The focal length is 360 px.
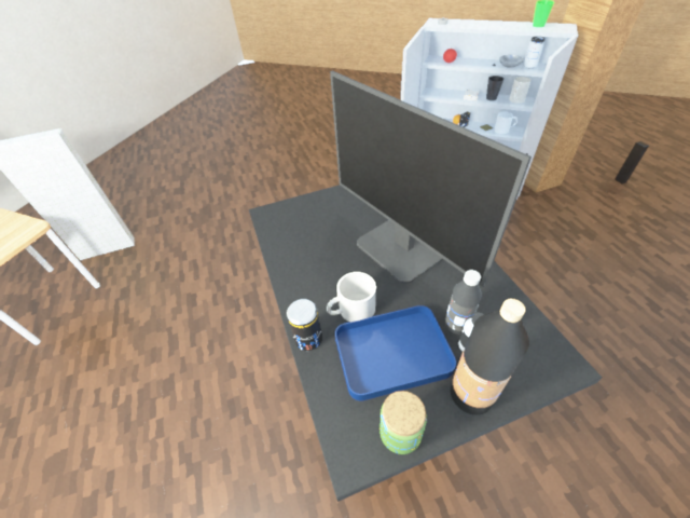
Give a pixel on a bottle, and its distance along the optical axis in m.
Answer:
(464, 302), 0.765 m

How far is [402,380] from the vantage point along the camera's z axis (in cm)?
78.2

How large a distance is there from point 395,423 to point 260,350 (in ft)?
3.937

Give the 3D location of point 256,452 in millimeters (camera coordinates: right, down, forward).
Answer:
(-346, 753, 1400)

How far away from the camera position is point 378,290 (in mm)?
956

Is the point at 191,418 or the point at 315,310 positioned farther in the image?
the point at 191,418

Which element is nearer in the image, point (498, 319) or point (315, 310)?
point (498, 319)

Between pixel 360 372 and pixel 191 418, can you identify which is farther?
pixel 191 418

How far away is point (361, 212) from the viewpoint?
118.0 centimetres

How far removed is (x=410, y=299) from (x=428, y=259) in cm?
14.4

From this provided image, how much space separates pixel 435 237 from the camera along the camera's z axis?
2.910 ft

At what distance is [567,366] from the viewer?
2.576ft

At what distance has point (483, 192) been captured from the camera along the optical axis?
697mm

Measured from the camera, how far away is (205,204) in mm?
2504

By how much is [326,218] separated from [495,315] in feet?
2.337

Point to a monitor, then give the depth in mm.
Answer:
(423,182), 823 mm

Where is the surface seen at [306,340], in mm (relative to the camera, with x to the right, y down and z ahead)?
(-86, 183, 807)

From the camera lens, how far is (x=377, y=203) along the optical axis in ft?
3.335

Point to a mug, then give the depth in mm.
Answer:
(355, 291), 943 mm

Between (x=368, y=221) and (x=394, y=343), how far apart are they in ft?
1.443
